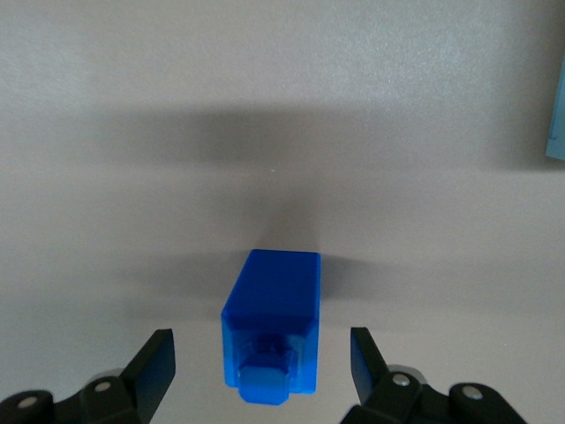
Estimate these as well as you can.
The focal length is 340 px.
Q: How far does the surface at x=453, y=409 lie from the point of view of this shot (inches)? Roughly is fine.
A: Around 4 in.
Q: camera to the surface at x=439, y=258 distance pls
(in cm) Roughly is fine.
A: Looks like 21 cm.
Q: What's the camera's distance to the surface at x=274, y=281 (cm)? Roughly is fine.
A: Close to 18 cm.
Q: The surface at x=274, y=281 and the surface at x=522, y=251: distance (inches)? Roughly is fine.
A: About 6 in apart.
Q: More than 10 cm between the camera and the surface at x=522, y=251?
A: yep
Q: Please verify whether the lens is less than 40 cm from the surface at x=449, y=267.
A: yep
